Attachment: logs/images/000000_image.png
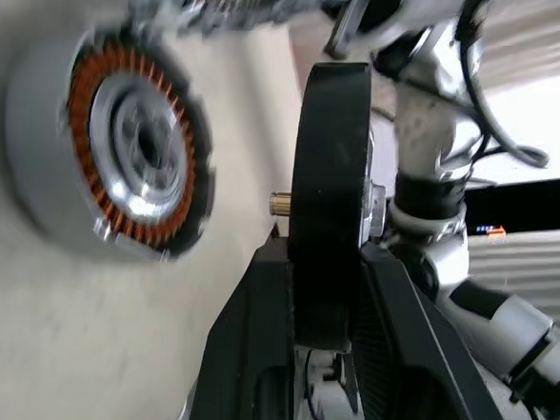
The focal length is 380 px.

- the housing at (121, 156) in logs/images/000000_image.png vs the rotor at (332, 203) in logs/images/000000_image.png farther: The housing.
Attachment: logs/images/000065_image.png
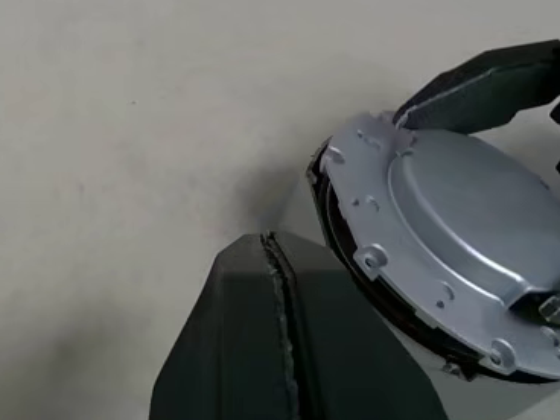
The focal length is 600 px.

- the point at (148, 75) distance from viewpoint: 23.4 centimeters.
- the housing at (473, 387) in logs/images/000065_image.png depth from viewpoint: 15.4 centimeters.
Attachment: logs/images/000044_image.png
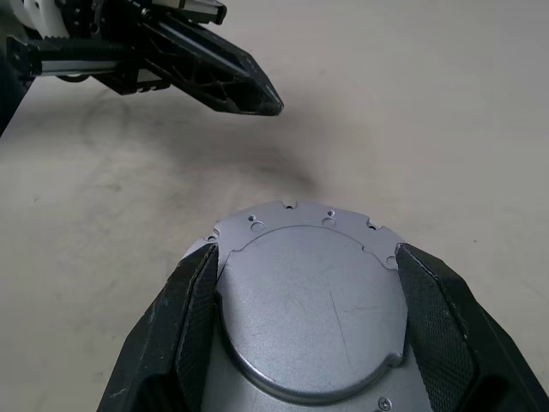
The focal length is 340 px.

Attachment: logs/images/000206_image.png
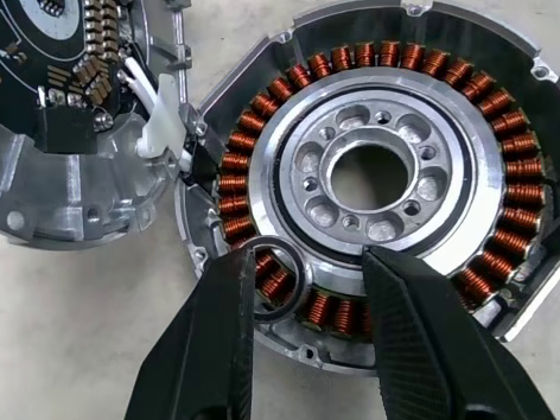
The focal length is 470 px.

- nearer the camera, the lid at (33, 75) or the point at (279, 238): The lid at (33, 75).
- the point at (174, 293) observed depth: 13.8 centimeters.
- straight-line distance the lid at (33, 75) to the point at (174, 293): 7.6 centimeters.
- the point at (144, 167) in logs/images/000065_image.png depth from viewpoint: 19.8 centimeters.
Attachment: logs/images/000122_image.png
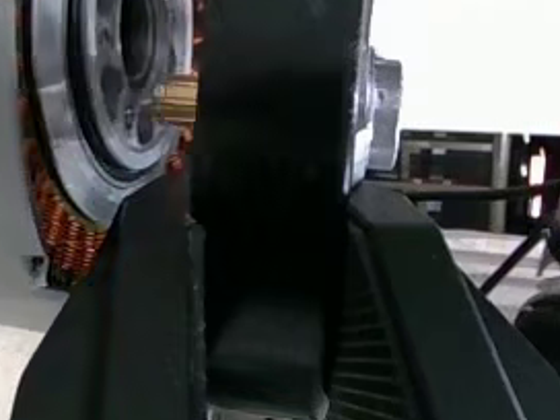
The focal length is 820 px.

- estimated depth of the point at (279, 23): 7.8 centimeters.
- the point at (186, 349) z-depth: 6.5 centimeters.
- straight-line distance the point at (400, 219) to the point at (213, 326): 2.1 centimeters.
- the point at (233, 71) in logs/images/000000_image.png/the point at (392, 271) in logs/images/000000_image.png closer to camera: The point at (392, 271) in logs/images/000000_image.png.
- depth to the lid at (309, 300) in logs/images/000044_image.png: 9.3 centimeters.
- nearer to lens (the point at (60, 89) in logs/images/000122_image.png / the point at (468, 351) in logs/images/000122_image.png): The point at (468, 351) in logs/images/000122_image.png.
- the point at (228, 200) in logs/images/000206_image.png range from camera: 12.1 centimeters.
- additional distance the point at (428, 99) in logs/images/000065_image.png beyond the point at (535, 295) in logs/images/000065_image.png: 2.3 centimeters.
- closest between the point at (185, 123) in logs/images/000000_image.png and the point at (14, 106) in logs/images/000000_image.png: The point at (14, 106) in logs/images/000000_image.png.
